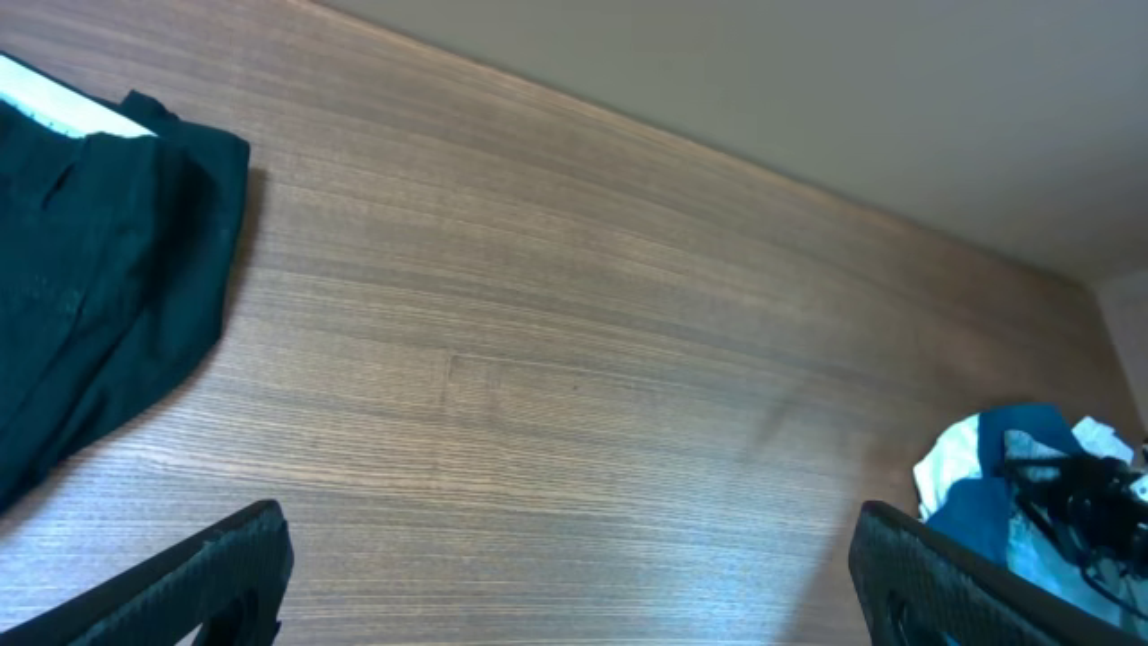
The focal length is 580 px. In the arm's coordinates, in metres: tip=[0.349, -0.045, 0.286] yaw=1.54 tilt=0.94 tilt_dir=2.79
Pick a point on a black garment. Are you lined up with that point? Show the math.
Black garment: at (121, 207)
Going straight down, the gripper lands at: (370, 565)
Error right in the image ≈ -0.160 m
Error up in the image ≈ 0.174 m
Image right, in the arm's axes = (cos(yaw), sin(yaw)) = (cos(1.54), sin(1.54)) = (0.031, 1.000)
Image up, in the arm's axes = (-sin(yaw), cos(yaw)) = (-1.000, 0.031)
Move = error right × image right + error up × image up = -0.160 × (0.031, 1.000) + 0.174 × (-1.000, 0.031) = (-0.179, -0.155) m
Goal = tip + move = (0.349, -0.045) + (-0.179, -0.155) = (0.170, -0.200) m
Length of the move = √((-0.179)² + (-0.155)²) = 0.237 m
Lined up (within 0.02 m)? 0.237 ≥ 0.02, so no
